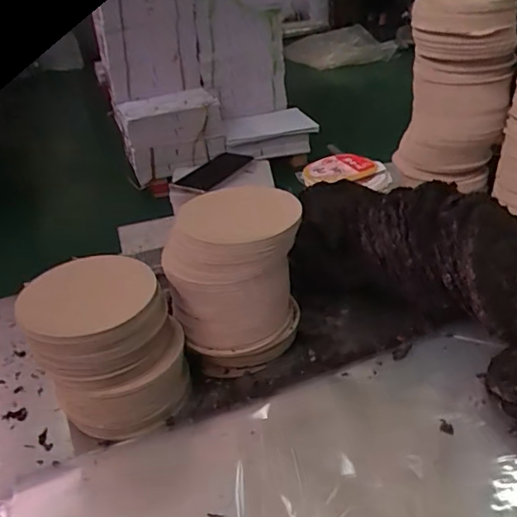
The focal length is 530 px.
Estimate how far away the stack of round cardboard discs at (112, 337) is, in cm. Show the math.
Edges: (67, 261), (150, 430)
Real span ≈ 22.8 cm
Span in pixels = √((150 - 67)² + (430 - 261)²) = 188 px
Distance = focal length × real span / span in pixels = 530 × 22.8 / 188 = 64.3 cm
